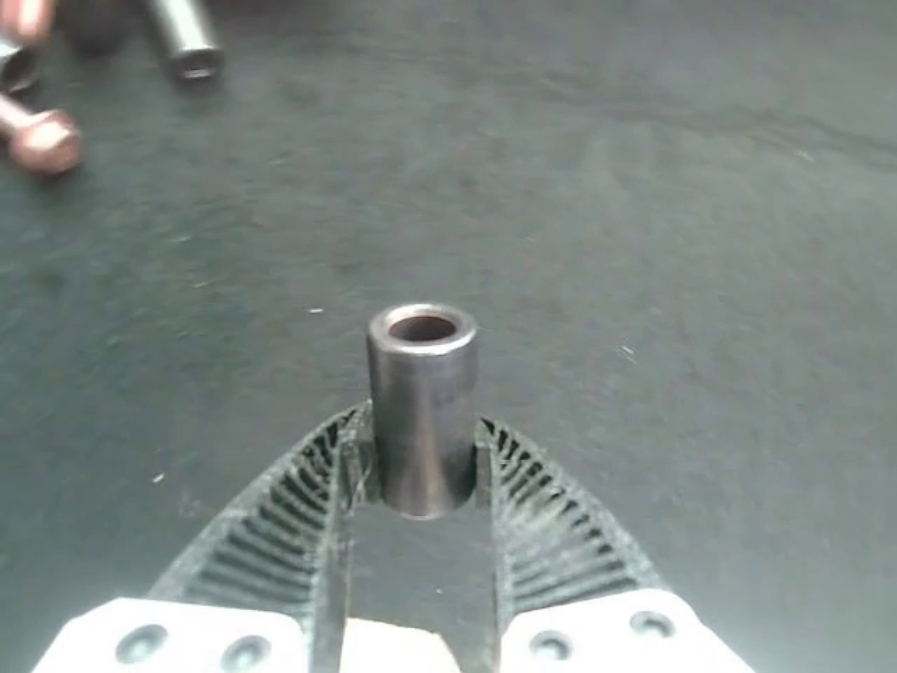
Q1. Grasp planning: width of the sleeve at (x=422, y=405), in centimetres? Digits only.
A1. 2.0

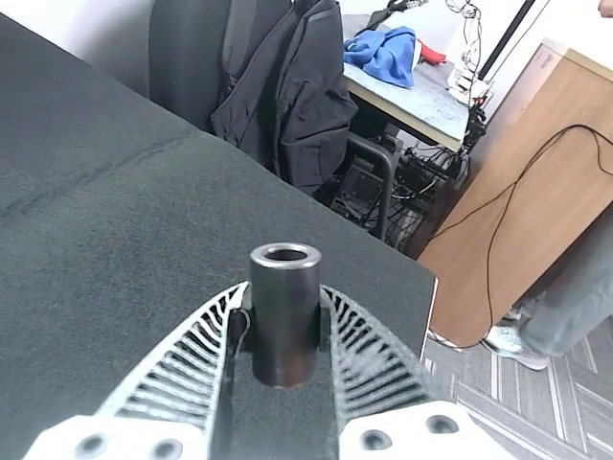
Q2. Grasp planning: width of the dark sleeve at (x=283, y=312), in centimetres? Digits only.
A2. 1.9

